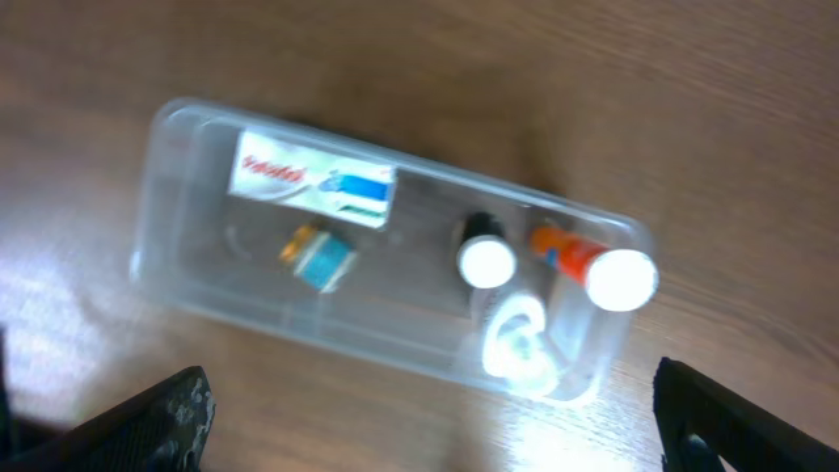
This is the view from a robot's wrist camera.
Suppose a robot must pull the small bottle at x=616, y=273, not push it, so it ends up further off-centre in the image. Which side of the small bottle at x=616, y=273 should the gripper hold, right or left?
[A] right
[B] left

A

Turned upside down by a half turn, would the image show the small bottle at x=616, y=273 in its right half?
[A] yes
[B] no

B

